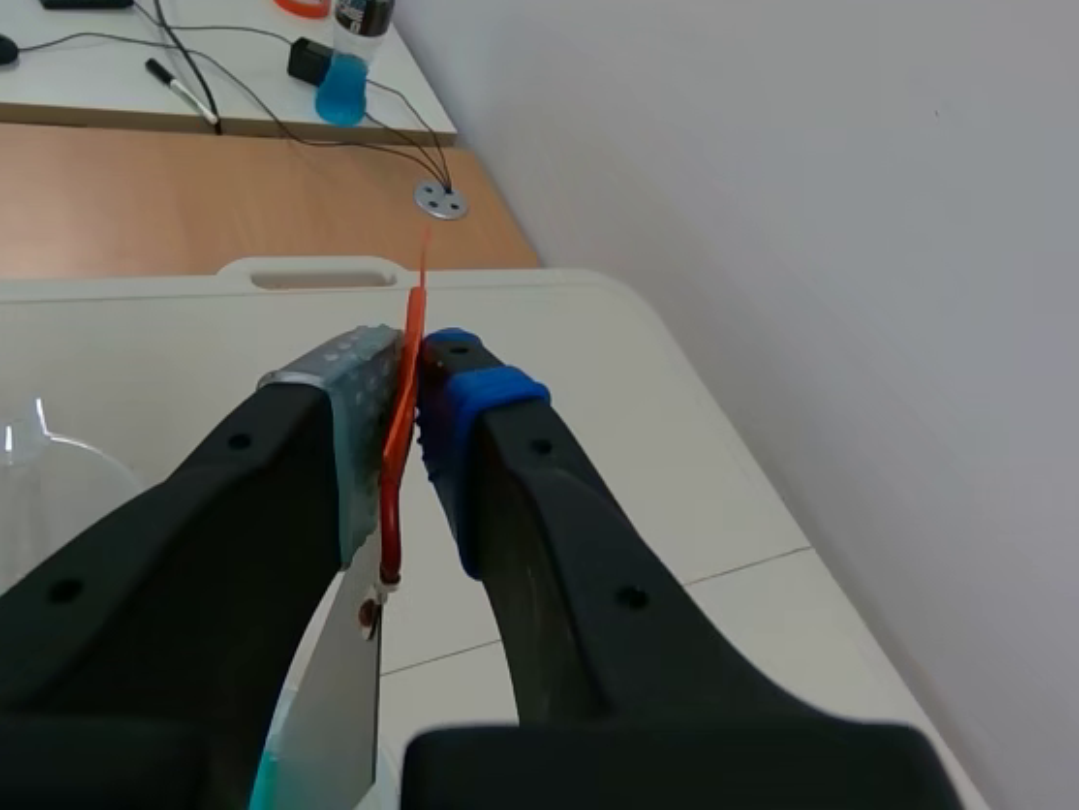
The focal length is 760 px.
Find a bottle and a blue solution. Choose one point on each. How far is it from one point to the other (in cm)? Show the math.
Bottle: at (365, 4), depth ≈ 91.7 cm
Blue solution: at (343, 92), depth ≈ 101.6 cm
Difference in the image plane ≈ 8.7 cm
Depth difference = 101.6 - 91.7 = 9.9 cm
Total distance = sqrt(difference in the image plane^2 + depth difference^2) = sqrt(8.7^2 + 9.9^2) = 13.2 cm
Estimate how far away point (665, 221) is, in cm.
79.9
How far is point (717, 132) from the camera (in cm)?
73.0
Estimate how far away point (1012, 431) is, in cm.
52.4
